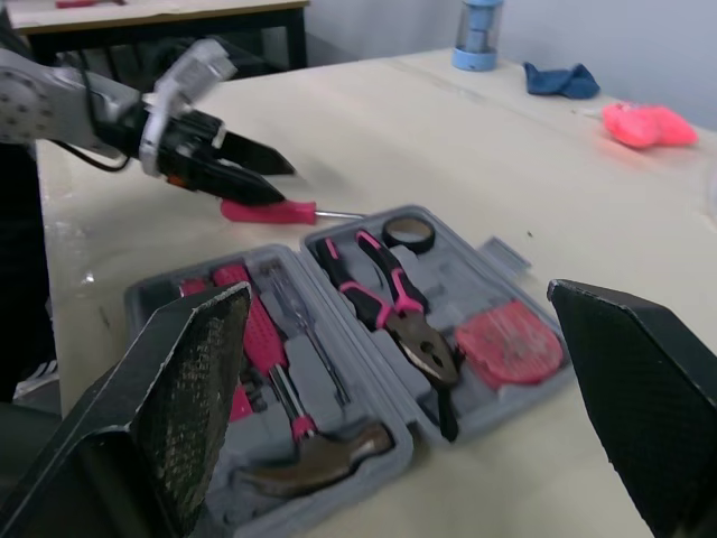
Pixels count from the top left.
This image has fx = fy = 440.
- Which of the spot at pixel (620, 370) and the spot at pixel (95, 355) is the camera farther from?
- the spot at pixel (95, 355)
